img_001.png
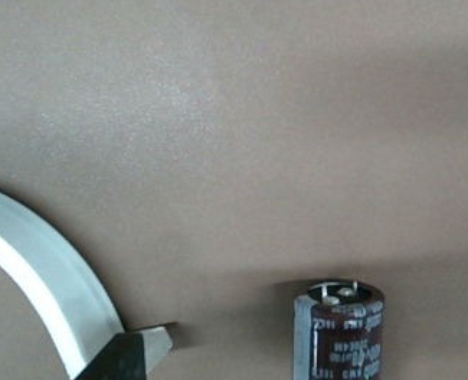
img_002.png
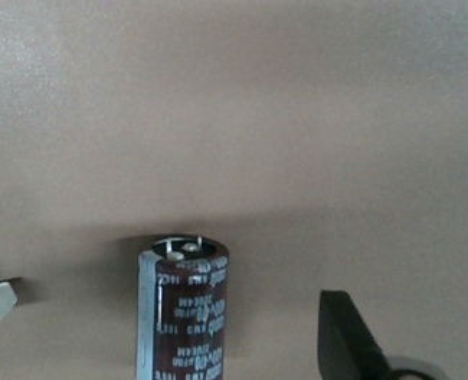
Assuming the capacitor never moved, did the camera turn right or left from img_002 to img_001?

left

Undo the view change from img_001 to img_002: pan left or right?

left

